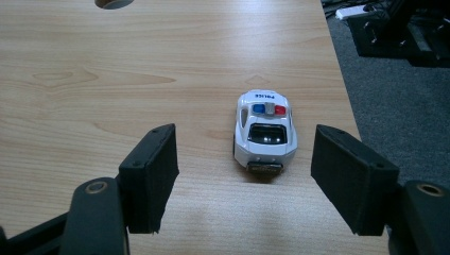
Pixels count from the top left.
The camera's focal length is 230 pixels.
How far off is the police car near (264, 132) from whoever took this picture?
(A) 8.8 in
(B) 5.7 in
(B)
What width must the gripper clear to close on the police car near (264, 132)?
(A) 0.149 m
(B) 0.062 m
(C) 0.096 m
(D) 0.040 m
(D)
